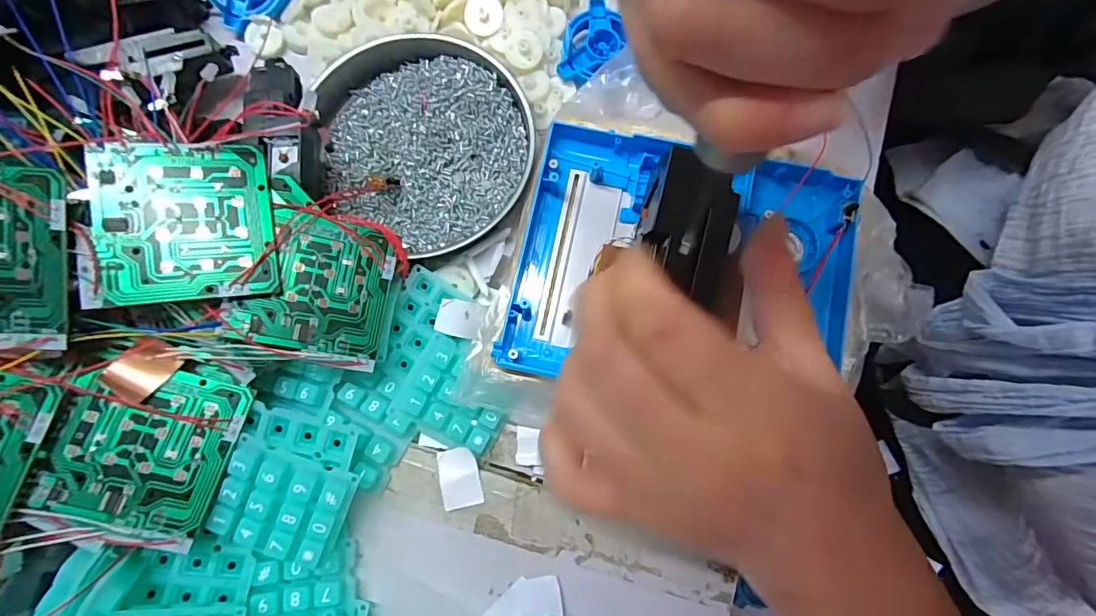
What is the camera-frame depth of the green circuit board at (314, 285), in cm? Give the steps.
Opposite edges: (224, 303), (386, 343)
Actual size across the view: about 8.5 cm
Size in pixels = sqrt((386 - 224)^2 + (343 - 303)^2) = 167 px
Focal length: about 500 px
Depth = focal length * actual size / size in pixels = 500 * 8.5 / 167 = 25.4 cm
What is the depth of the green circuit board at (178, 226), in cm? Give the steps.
Opposite edges: (78, 261), (277, 261)
Actual size across the view: about 9.0 cm
Size in pixels = 277 - 78 = 199 px
Depth = focal length * actual size / size in pixels = 500 * 9.0 / 199 = 22.6 cm
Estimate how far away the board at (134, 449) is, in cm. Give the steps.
Opposite edges: (197, 364), (128, 541)
Actual size across the view: about 8.5 cm
Size in pixels = sqrt((197 - 128)^2 + (541 - 364)^2) = 190 px
Depth = focal length * actual size / size in pixels = 500 * 8.5 / 190 = 22.4 cm
